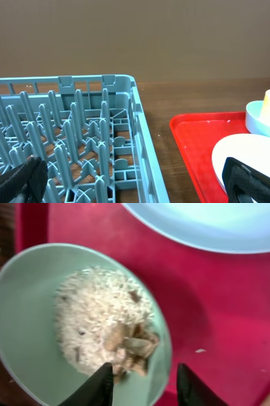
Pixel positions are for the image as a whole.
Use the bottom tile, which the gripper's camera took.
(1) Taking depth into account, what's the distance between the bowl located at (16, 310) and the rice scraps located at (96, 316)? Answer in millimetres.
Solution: 51
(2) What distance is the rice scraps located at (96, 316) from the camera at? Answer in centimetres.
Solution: 14.0
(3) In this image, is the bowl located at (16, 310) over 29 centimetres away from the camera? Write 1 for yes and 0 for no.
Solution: 0
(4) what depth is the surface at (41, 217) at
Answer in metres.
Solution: 0.137
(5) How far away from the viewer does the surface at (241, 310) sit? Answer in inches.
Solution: 4.8
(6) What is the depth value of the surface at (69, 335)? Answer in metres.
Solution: 0.150
